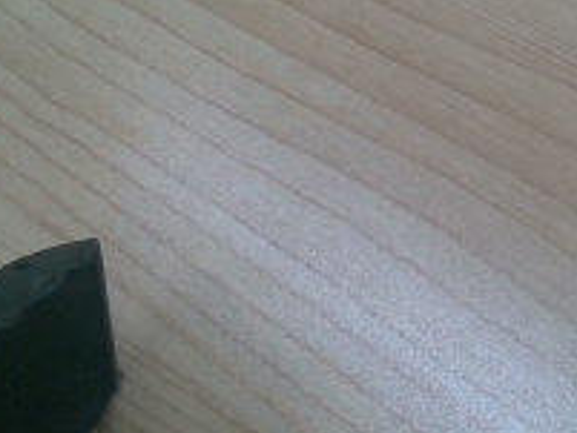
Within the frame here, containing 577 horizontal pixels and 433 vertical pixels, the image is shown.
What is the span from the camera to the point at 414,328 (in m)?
0.099

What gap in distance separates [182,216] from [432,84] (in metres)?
0.054

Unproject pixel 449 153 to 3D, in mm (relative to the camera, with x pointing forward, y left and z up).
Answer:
(113, -30, 12)

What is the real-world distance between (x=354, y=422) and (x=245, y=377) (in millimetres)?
18

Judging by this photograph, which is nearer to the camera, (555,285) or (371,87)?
(555,285)

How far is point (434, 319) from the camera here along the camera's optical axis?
0.099 m

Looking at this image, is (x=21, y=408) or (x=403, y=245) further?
(x=403, y=245)

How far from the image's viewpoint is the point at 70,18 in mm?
137

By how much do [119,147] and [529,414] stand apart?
0.085 m

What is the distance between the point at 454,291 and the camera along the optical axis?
0.101m

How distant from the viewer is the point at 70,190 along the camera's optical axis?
117 millimetres

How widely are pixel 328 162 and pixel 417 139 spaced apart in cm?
1.7

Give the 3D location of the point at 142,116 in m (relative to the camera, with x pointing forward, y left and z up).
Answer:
(0.123, 0.027, 0.019)

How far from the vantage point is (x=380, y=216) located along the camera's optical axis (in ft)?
0.356

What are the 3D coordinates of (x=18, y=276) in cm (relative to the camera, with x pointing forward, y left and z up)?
(7.3, 3.0, -0.7)

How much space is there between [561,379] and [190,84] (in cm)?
8.6

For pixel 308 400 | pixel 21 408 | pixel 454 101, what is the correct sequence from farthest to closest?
1. pixel 454 101
2. pixel 308 400
3. pixel 21 408

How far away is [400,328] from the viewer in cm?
9.9

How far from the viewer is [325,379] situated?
0.318ft

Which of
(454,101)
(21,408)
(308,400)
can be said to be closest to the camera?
(21,408)

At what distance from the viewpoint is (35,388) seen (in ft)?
0.227

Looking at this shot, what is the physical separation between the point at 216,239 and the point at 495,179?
5.0 centimetres
